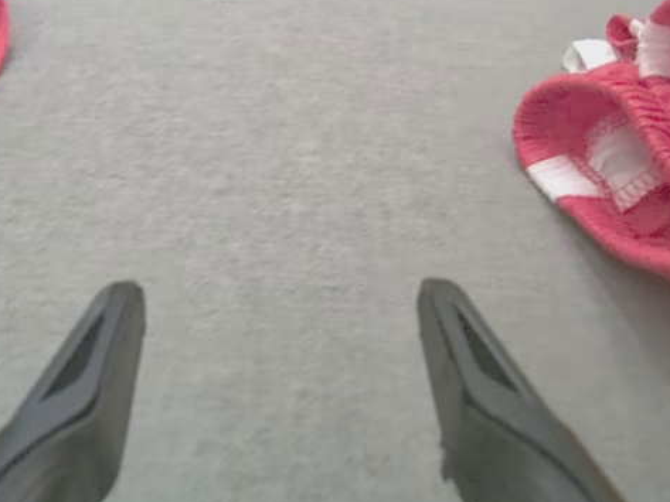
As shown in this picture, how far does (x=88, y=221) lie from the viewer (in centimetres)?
17.9

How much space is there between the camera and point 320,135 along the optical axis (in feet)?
0.722

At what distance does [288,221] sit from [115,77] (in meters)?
0.091

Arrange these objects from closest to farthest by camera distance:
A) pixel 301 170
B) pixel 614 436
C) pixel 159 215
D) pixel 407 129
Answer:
pixel 614 436, pixel 159 215, pixel 301 170, pixel 407 129

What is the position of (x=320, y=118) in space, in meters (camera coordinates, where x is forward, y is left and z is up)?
(0.227, 0.005, 0.044)

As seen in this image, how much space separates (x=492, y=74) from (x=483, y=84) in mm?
11

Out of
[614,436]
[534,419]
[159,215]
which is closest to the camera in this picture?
[534,419]

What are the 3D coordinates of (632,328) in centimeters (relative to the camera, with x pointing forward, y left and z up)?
(17.8, -7.4, -1.9)

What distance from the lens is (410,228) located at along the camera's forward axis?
19.3 centimetres

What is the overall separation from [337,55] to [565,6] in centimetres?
13.7

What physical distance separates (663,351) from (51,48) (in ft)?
0.712

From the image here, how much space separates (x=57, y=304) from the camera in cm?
15.8

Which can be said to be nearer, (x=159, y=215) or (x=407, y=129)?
(x=159, y=215)

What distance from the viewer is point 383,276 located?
0.179 m

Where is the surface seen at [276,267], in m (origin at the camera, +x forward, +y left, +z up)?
(0.176, 0.015, -0.004)

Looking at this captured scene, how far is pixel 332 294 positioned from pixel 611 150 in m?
0.090

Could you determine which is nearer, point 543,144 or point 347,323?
point 347,323

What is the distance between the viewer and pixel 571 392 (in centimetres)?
16.2

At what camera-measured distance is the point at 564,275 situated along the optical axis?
0.188 metres

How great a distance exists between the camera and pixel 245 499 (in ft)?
0.442

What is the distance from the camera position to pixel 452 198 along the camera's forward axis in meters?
0.204

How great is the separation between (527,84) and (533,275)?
0.103 meters

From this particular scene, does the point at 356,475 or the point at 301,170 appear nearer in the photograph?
the point at 356,475
